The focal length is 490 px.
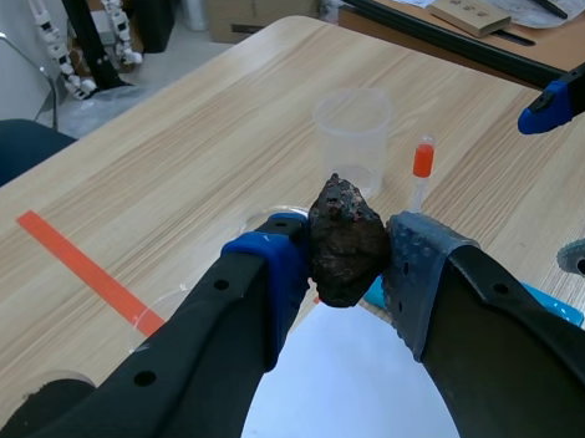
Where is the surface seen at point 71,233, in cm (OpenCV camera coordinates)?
(-22.4, 1.5, 50.0)

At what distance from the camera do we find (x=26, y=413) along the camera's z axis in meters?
0.369

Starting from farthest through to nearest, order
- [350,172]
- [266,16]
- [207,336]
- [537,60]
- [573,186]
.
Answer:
1. [266,16]
2. [537,60]
3. [573,186]
4. [350,172]
5. [207,336]

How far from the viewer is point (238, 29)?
214.5 centimetres

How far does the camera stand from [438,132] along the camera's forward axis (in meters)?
0.581

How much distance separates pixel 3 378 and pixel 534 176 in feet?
1.775

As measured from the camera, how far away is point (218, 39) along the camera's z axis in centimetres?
220.5

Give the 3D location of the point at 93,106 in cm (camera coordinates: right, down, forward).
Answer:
(-68.5, -38.9, 171.4)

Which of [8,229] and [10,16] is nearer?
[8,229]

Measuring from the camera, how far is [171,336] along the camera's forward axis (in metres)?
0.086

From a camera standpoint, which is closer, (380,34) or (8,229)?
(8,229)

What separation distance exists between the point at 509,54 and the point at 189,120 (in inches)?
17.96

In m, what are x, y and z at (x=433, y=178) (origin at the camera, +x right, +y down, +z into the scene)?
(0.153, -0.044, 0.527)

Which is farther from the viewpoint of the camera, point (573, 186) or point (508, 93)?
point (508, 93)

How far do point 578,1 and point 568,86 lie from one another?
2.144ft

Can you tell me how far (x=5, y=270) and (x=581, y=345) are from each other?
509 millimetres

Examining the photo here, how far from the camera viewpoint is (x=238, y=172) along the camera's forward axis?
1.807 ft

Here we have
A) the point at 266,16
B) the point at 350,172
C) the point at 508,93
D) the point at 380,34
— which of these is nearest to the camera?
the point at 350,172

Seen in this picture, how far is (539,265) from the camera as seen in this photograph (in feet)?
1.442

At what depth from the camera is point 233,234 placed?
1.597 feet

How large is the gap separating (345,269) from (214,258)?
0.343 m

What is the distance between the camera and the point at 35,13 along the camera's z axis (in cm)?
159.0

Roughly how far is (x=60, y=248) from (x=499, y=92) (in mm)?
552
